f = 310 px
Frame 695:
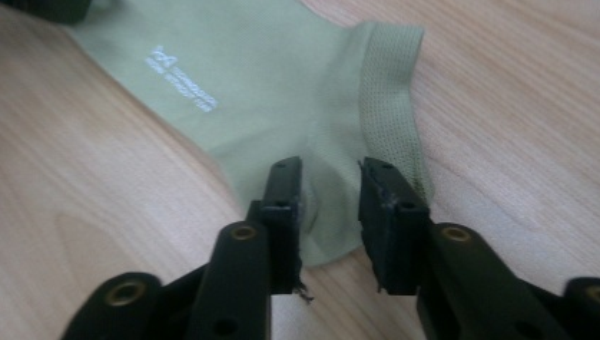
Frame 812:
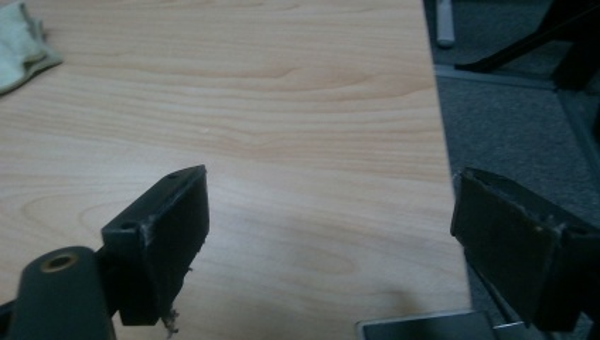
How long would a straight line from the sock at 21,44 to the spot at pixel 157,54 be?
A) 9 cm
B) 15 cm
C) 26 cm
A
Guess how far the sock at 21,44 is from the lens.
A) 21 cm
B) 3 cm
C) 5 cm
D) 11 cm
A
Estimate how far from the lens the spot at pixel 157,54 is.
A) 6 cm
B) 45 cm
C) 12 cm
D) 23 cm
D
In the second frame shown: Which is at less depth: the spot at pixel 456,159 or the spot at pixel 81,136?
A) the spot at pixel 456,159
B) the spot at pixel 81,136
B
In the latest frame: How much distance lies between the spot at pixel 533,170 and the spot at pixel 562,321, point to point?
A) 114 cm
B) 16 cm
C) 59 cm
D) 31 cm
A
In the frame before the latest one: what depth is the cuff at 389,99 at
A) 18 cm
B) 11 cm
B
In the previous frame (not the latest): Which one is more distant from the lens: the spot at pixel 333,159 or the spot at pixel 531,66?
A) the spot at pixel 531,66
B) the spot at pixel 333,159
A
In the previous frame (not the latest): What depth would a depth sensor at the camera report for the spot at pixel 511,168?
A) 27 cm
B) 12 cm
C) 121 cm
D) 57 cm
B
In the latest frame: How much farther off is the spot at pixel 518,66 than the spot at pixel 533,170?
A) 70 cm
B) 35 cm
B
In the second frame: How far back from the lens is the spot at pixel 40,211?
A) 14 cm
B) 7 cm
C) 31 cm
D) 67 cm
A
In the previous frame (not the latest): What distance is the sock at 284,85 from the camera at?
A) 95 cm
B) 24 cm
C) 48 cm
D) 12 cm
D
